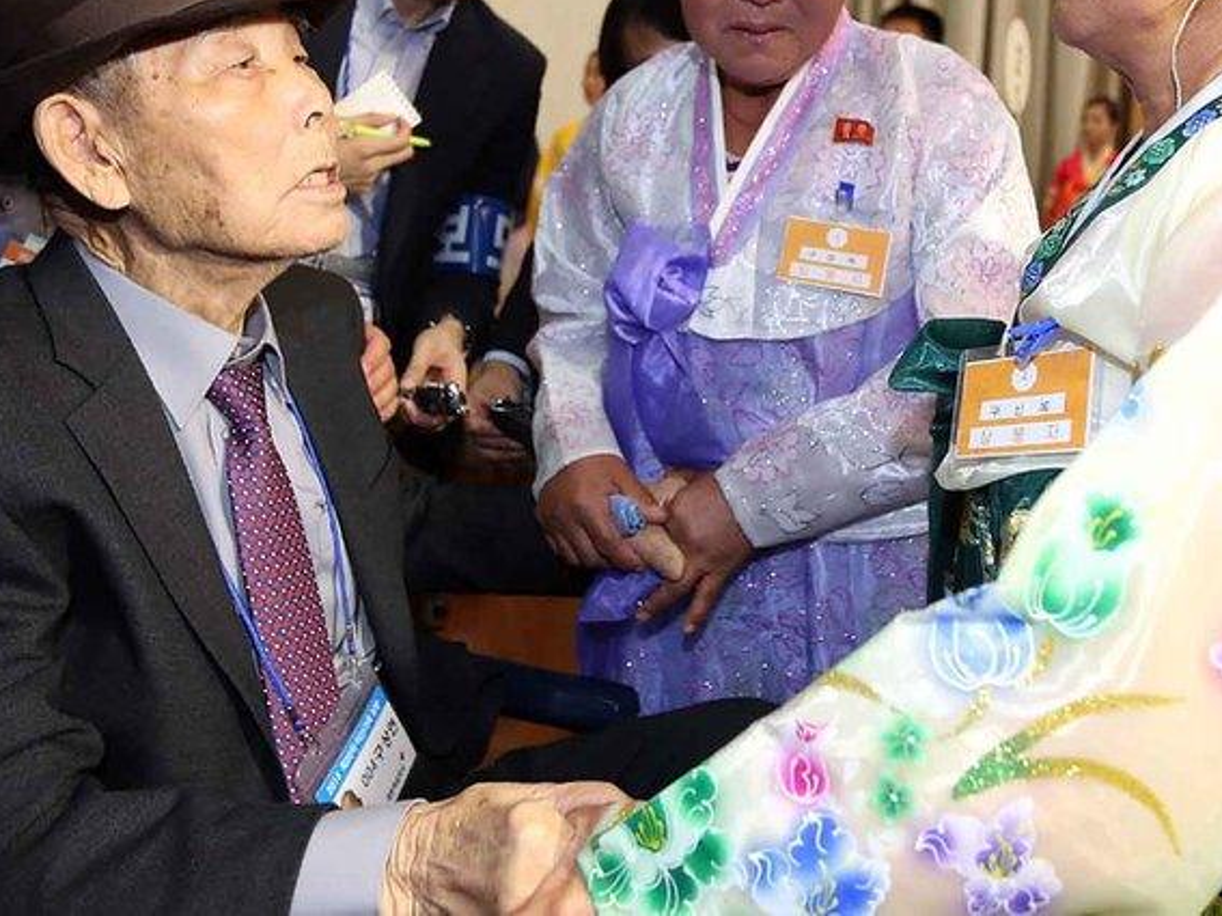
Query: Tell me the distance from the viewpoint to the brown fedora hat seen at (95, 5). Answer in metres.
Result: The brown fedora hat seen at (95, 5) sits about 1.403 metres away.
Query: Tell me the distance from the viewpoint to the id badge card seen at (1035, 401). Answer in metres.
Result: The id badge card seen at (1035, 401) sits about 1.242 metres away.
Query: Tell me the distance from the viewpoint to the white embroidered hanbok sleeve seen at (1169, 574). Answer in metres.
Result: The white embroidered hanbok sleeve seen at (1169, 574) sits about 1.072 metres away.
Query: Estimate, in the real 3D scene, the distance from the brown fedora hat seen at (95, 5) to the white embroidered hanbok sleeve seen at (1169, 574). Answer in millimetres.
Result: About 725 millimetres, straight-line.
